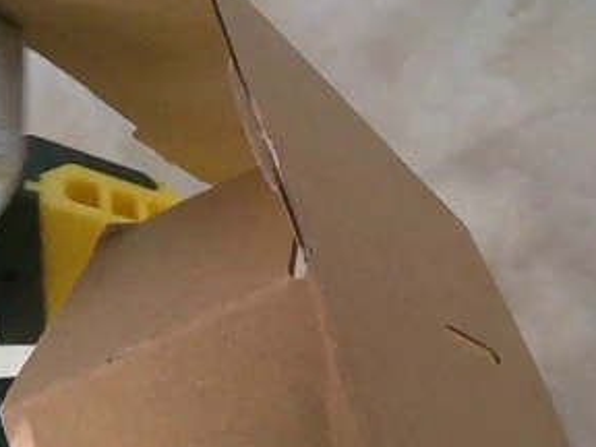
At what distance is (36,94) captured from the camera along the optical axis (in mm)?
362

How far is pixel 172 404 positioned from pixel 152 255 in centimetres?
3.3

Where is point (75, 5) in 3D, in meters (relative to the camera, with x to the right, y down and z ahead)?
(-0.037, -0.036, 0.140)

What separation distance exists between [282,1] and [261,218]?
0.208 meters

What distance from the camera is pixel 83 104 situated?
1.137 ft

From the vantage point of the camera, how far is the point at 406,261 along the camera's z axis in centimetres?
13.9

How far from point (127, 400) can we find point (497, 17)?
204mm

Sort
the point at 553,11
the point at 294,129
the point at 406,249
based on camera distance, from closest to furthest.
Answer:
the point at 294,129 < the point at 406,249 < the point at 553,11

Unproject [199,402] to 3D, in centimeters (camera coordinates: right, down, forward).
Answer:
(-1.2, 2.2, 9.8)

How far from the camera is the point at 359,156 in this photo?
14.7 centimetres

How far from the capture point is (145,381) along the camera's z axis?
10.1cm

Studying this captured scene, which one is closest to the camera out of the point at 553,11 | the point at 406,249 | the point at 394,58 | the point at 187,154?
the point at 406,249

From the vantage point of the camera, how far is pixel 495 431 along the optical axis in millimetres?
139

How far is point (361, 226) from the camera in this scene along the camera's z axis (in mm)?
127

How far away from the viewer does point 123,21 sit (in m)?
0.139

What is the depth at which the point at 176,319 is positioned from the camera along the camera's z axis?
10.3cm

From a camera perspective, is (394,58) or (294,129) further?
(394,58)

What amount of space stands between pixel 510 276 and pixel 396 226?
106 millimetres

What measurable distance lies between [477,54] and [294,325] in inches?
7.45

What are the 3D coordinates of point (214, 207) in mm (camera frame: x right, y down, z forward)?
(-13, -2, 129)

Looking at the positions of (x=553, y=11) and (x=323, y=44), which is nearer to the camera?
(x=553, y=11)

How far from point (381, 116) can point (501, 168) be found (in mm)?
46
